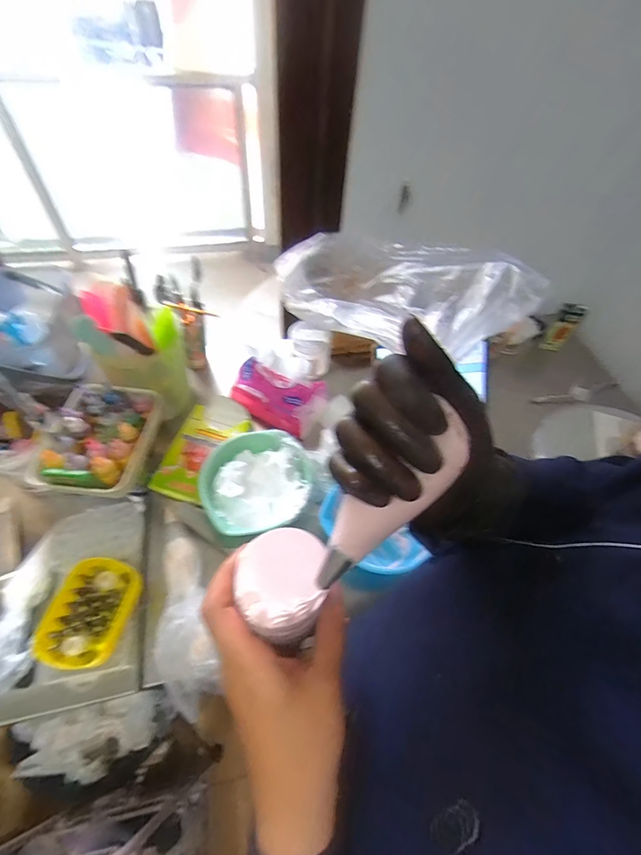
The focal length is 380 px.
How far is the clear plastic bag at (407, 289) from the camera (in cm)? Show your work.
Edge pixels: (276, 263), (537, 308)
True span ≈ 19.3 cm
Span in pixels = √((537 − 276)² + (308 − 263)²) = 265 px
Distance = focal length × true span ÷ span in pixels = 380 × 19.3 ÷ 265 = 27.7 cm
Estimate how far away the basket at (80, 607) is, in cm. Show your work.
Edge pixels: (113, 558), (59, 671)
True span ≈ 17.6 cm
Span in pixels = √((113 − 59)² + (671 − 558)²) = 125 px
Distance = focal length × true span ÷ span in pixels = 380 × 17.6 ÷ 125 = 53.5 cm
